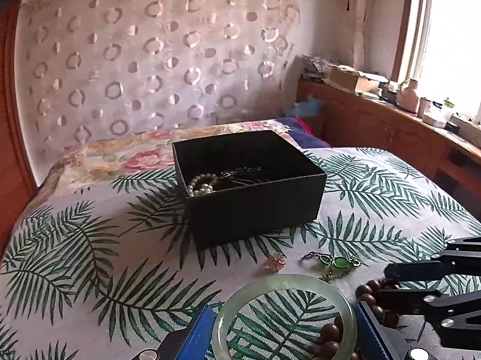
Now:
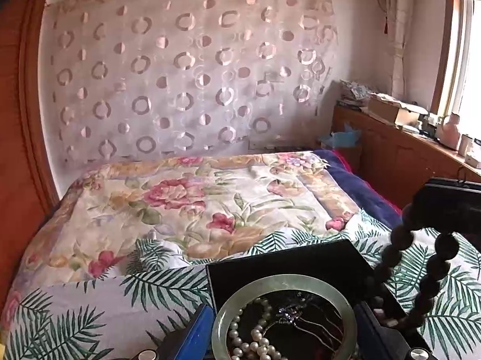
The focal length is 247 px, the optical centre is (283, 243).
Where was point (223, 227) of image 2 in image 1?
hidden
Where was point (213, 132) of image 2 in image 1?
[182, 110]
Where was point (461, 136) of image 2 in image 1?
[419, 99]
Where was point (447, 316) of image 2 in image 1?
[368, 192]
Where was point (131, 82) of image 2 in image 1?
[104, 70]
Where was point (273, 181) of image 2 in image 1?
hidden
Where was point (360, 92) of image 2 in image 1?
[322, 65]
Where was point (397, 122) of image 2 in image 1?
[357, 90]
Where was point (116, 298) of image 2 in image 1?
[106, 191]
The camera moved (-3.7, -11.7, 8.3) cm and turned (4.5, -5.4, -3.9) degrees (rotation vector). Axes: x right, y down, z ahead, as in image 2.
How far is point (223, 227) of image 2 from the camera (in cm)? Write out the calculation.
In image 1: hidden, so can't triangulate
Depth ≈ 74.8 cm
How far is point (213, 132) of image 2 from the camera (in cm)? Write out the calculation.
In image 1: (182, 110)
Lens distortion: too large to triangulate
Depth ≈ 170.8 cm
